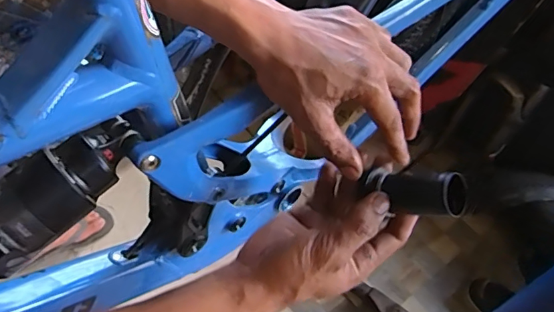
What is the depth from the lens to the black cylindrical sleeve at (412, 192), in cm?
35.4
